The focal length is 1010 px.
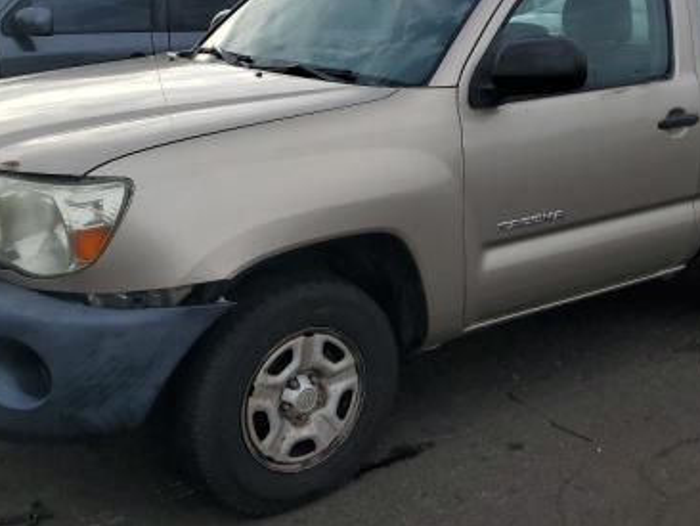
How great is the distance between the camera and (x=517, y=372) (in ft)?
14.0

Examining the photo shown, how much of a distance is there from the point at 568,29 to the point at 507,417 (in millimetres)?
1507

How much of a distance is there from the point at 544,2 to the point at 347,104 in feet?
3.36

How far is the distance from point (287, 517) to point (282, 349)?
556 millimetres

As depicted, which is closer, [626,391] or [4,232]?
[4,232]

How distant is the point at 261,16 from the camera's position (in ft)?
13.9

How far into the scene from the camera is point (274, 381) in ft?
9.88

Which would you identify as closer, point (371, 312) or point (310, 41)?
point (371, 312)

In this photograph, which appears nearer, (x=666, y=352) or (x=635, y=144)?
(x=635, y=144)

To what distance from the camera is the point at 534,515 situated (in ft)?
10.3

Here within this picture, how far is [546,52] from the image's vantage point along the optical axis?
10.6 feet

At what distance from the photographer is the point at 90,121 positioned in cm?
302

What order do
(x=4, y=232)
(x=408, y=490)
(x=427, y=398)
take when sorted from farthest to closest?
1. (x=427, y=398)
2. (x=408, y=490)
3. (x=4, y=232)

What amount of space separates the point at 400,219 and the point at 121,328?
926 mm

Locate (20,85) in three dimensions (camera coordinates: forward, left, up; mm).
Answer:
(3744, 1211, 655)

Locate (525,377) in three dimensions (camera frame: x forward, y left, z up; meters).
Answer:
(4.21, -0.73, -0.48)

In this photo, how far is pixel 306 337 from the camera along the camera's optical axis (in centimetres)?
304

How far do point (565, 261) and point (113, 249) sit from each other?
5.65ft

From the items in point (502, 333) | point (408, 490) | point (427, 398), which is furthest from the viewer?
point (502, 333)

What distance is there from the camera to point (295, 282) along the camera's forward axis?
3.01m

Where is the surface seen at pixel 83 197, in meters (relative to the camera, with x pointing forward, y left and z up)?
(2.69, 0.70, 0.17)

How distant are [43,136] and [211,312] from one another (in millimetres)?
719

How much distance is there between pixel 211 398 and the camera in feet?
9.36
